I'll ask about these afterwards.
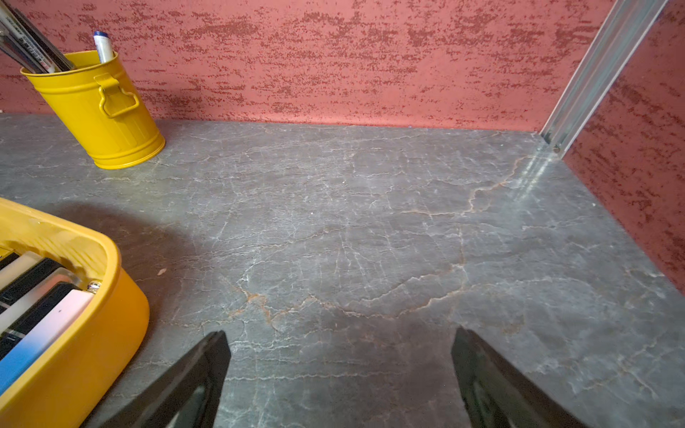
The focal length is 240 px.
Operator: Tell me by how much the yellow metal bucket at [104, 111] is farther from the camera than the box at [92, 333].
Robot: It's 15.3 cm deeper.
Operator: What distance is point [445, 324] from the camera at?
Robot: Around 18.8 cm.
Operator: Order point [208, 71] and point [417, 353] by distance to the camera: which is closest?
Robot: Looks like point [417, 353].
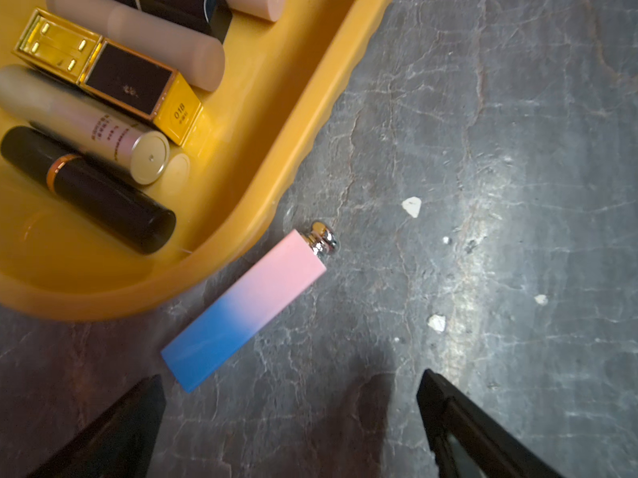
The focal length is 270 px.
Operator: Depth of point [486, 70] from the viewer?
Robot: Depth: 13.6 cm.
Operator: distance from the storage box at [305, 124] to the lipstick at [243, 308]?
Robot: approx 6.8 cm
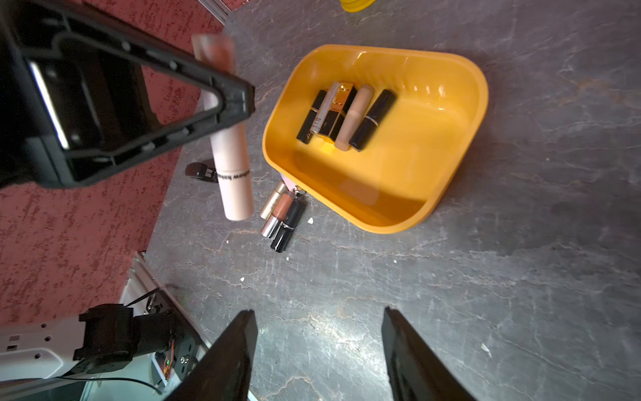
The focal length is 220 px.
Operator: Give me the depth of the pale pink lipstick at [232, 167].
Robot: About 12.7 cm from the camera.
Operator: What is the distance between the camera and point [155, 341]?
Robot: It's about 40.7 cm away.
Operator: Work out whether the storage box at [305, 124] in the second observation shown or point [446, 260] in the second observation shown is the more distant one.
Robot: Point [446, 260] in the second observation shown lies farther out.
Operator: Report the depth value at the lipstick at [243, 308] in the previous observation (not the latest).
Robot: 10.0 cm or so.
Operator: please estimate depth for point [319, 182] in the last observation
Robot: The camera is 32.2 cm from point [319, 182] in the last observation.
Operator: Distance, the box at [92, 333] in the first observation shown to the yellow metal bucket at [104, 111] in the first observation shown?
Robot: approx 27.3 cm
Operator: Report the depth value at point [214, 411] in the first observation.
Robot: Somewhere near 9.0 cm.
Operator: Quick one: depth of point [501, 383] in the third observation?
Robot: Looks like 18.2 cm.
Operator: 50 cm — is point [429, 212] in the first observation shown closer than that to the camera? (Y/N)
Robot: Y
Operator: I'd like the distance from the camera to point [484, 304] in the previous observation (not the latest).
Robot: Looks like 12.4 cm.
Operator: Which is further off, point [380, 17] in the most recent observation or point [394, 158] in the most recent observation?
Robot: It's point [380, 17] in the most recent observation.
